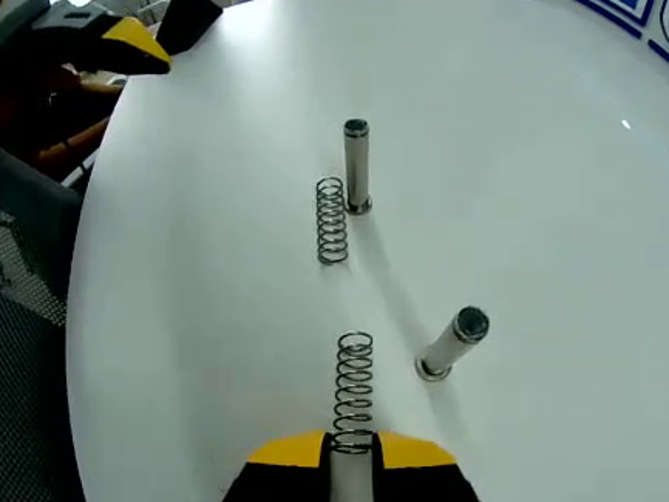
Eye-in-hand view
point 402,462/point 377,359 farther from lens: point 377,359
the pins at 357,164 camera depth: 15.6cm
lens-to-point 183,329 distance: 15.6cm
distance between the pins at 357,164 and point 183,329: 12.3cm
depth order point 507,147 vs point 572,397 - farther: point 507,147
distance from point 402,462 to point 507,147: 22.6cm
